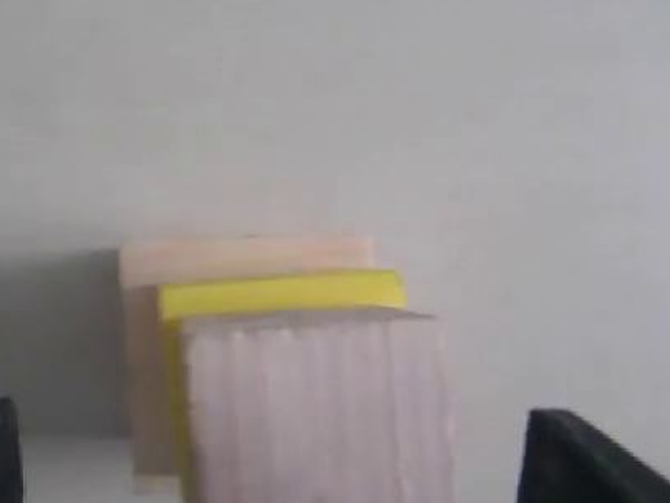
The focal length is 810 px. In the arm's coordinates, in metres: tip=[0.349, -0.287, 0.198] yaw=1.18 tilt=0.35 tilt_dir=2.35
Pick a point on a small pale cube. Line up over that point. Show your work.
Small pale cube: pixel (320, 409)
Going straight down, the gripper lands at: (259, 417)
Error right in the image ≈ 0.011 m
Error up in the image ≈ 0.001 m
Image right, in the arm's axes = (cos(yaw), sin(yaw)) = (cos(1.18), sin(1.18)) = (0.381, 0.925)
Image up, in the arm's axes = (-sin(yaw), cos(yaw)) = (-0.925, 0.381)
Move = error right * image right + error up * image up = 0.011 * (0.381, 0.925) + 0.001 * (-0.925, 0.381) = (0.003, 0.011) m
Target = tip + move = (0.349, -0.287) + (0.003, 0.011) = (0.352, -0.276) m
Distance to move = sqrt(0.003^2 + 0.011^2) = 0.011 m
Lined up before moving (within 0.02 m)? 0.011 < 0.02, so yes
